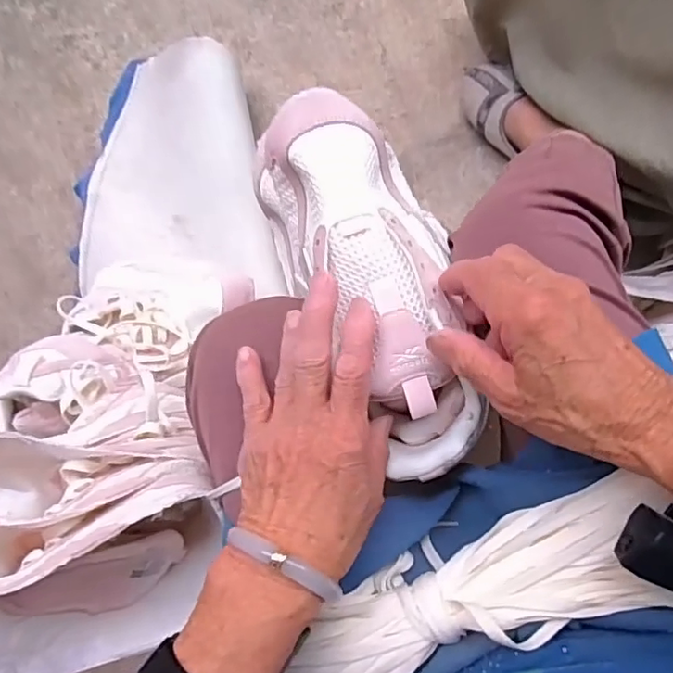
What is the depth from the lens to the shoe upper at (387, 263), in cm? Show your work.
Edge pixels: (285, 101), (469, 452)
Physical size parallel to the image plane ~ 23.8 cm
Apparent size = sqrt((469 - 285)**2 + (452 - 101)**2) = 396 px
Focal length ~ 580 px
Depth = focal length * physical size / apparent size = 580 * 23.8 / 396 = 34.9 cm
